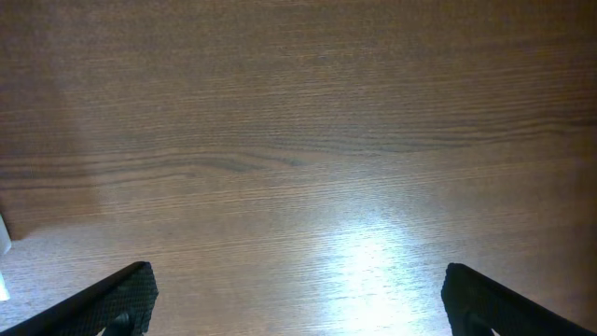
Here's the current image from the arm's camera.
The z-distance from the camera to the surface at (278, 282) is 31.3cm.
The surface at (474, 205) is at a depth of 31.4cm.
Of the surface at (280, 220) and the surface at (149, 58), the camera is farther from the surface at (280, 220).
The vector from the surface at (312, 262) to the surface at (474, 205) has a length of 17.8cm.
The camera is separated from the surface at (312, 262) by 31.1cm.
